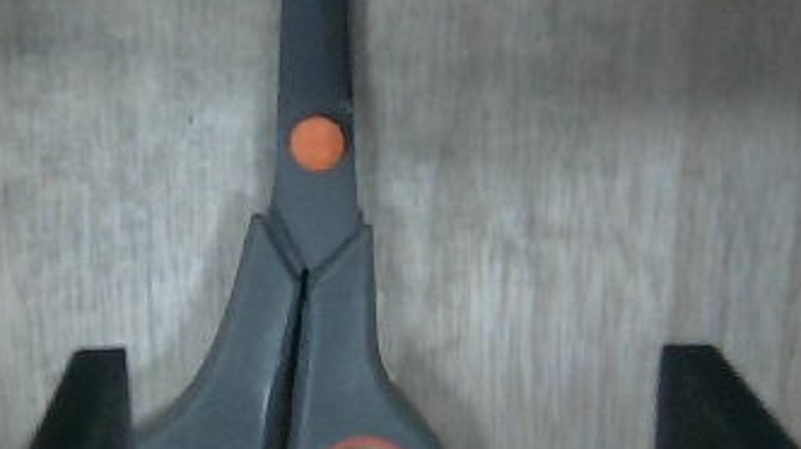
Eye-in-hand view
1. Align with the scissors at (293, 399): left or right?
Left
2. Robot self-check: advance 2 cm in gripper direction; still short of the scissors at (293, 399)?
Yes
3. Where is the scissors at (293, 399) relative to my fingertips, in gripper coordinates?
Left 1.7 cm; down 2.7 cm; forward 4.8 cm
